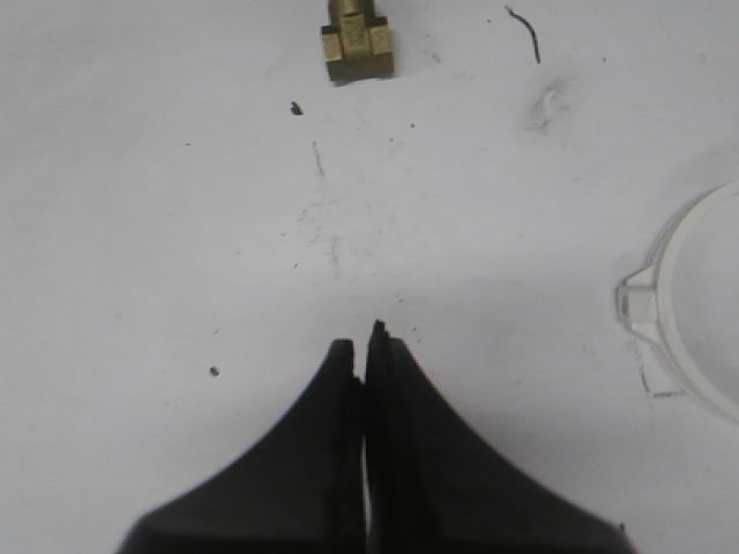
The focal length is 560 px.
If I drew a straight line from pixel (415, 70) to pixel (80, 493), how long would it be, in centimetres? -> As the crow flies, pixel (415, 70) to pixel (80, 493) is 26.8 centimetres.
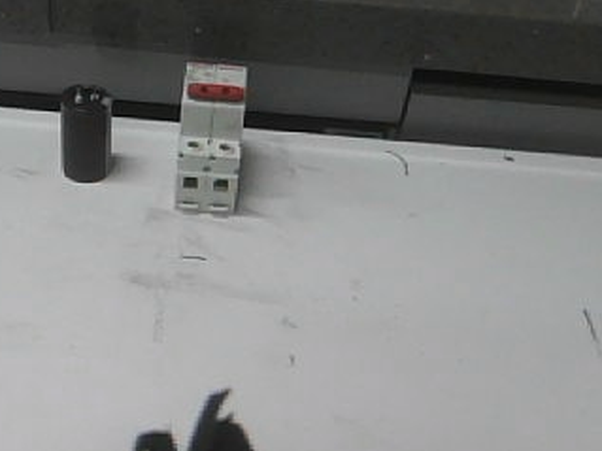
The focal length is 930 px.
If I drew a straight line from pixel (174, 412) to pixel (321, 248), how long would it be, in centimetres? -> As the crow flies, pixel (174, 412) to pixel (321, 248) is 14.6 centimetres.
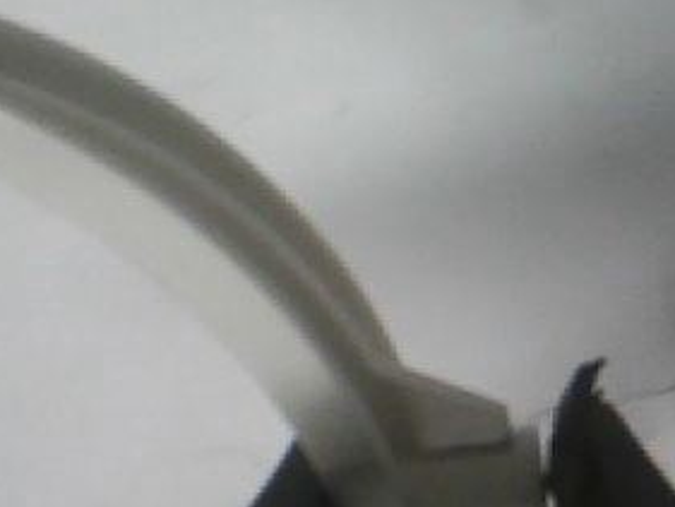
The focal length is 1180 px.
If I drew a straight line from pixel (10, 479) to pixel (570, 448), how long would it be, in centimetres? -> As the crow flies, pixel (10, 479) to pixel (570, 448) is 17.9 centimetres.
